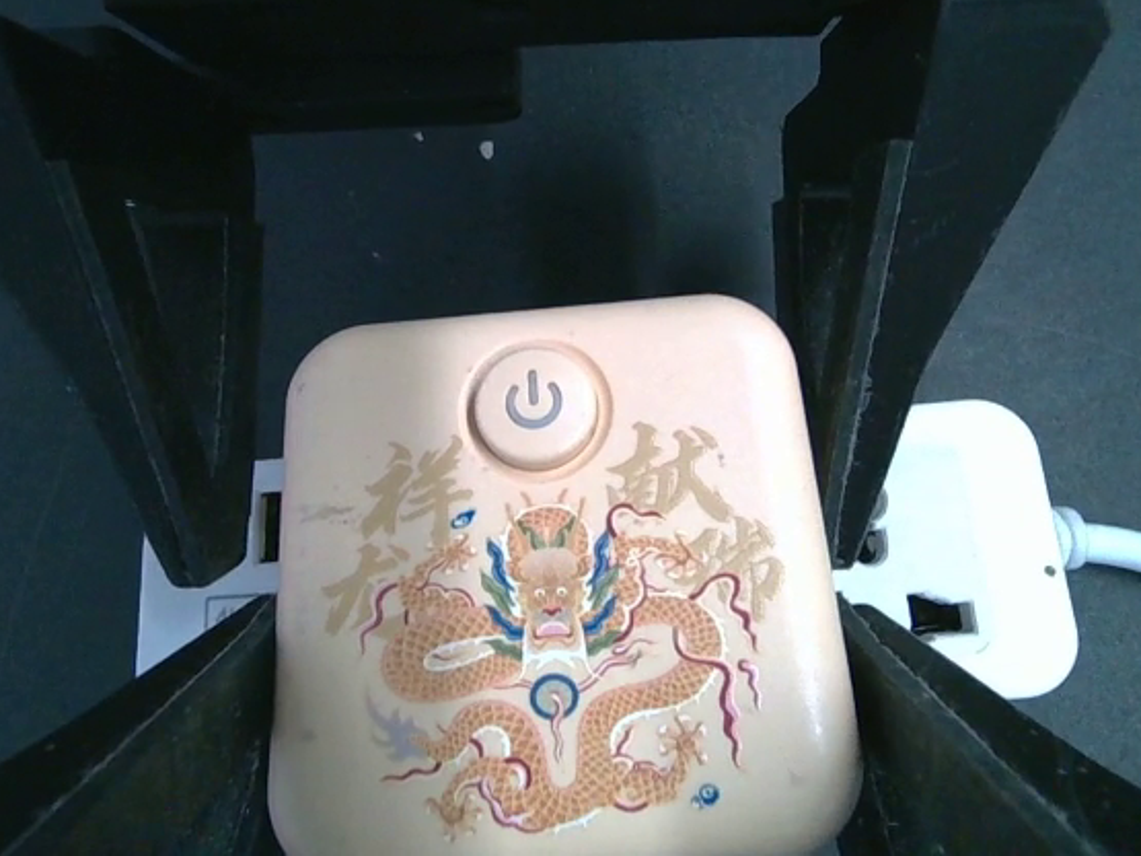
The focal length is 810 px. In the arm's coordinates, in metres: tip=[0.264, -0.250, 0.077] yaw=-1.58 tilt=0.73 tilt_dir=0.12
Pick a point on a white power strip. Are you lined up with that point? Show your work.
White power strip: at (973, 552)
Where the gripper would land if lowered straight down: (566, 647)
Gap right in the picture: about 0.063 m
Gap up in the picture: about 0.014 m
Picture right, in the arm's axes = (cos(yaw), sin(yaw)) = (cos(-1.58), sin(-1.58)) = (-0.009, -1.000)
Picture up, in the arm's axes = (-sin(yaw), cos(yaw)) = (1.000, -0.009)
Move = gap right * picture right + gap up * picture up = 0.063 * (-0.009, -1.000) + 0.014 * (1.000, -0.009) = (0.013, -0.063) m
Goal = tip + move = (0.264, -0.250) + (0.013, -0.063) = (0.277, -0.313) m
Distance to move = sqrt(0.013^2 + (-0.063)^2) = 0.064 m
Lined up (within 0.02 m)? 0.064 >= 0.02, so no
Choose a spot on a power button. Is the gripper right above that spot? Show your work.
Power button: at (533, 402)
Where the gripper would land if lowered straight down: (566, 647)
Gap right in the picture: about -0.001 m
Gap up in the picture: about 0.026 m
Picture right, in the arm's axes = (cos(yaw), sin(yaw)) = (cos(-1.58), sin(-1.58)) = (-0.009, -1.000)
Picture up, in the arm's axes = (-sin(yaw), cos(yaw)) = (1.000, -0.009)
Move = gap right * picture right + gap up * picture up = -0.001 * (-0.009, -1.000) + 0.026 * (1.000, -0.009) = (0.026, 0.001) m
Goal = tip + move = (0.264, -0.250) + (0.026, 0.001) = (0.290, -0.249) m
Distance to move = sqrt(0.026^2 + 0.001^2) = 0.026 m
Lined up (within 0.02 m)? 0.026 >= 0.02, so no
